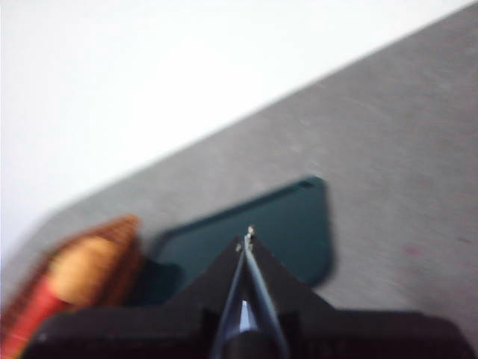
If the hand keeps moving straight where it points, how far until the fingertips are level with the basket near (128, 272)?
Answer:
Around 23.1 centimeters to go.
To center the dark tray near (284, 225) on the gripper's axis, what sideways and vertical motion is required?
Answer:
The in-plane displacement from the gripper axis to the dark tray near (284, 225) amounts to 4.4 centimeters right and 11.1 centimeters down.
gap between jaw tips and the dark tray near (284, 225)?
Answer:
The fingertips are 24.4 centimeters from the dark tray near (284, 225).
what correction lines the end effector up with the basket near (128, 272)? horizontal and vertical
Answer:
Roughly 14.2 centimeters left and 18.6 centimeters down.
